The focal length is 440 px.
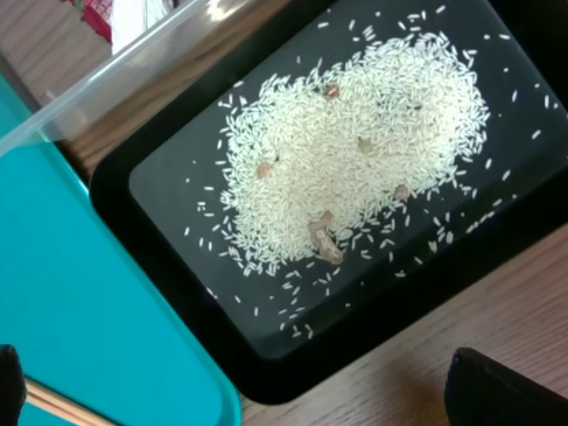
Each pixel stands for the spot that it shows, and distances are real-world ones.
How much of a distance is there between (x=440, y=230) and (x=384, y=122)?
3.11 inches

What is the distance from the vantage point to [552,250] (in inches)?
12.08

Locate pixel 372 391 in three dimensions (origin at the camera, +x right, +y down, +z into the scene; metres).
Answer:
(0.061, 0.126, 0.322)

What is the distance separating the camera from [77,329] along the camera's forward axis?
0.310 m

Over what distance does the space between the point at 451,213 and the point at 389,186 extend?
44mm

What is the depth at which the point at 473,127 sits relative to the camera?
0.950 feet

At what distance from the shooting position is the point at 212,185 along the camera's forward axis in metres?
0.294

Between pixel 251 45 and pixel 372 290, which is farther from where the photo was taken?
pixel 372 290

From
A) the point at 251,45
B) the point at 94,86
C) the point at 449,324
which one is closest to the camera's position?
the point at 94,86

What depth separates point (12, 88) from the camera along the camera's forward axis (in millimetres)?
276

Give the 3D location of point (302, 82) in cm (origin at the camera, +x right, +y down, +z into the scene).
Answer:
(1.1, -8.3, 28.4)

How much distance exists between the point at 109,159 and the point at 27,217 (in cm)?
9.5

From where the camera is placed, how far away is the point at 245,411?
0.324 meters

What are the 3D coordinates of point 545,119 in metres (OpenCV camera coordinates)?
(0.159, -0.058, 0.290)

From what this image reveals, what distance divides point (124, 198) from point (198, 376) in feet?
0.453

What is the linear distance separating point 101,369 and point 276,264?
15.3 centimetres

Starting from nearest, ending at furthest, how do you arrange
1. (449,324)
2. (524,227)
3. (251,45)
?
(251,45), (524,227), (449,324)

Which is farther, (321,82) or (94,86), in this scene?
(321,82)

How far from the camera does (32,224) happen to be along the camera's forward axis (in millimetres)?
297

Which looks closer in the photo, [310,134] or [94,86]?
[94,86]

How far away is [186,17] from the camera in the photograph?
0.621 ft

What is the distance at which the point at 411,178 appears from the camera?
29.3cm

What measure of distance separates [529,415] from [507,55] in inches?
10.35
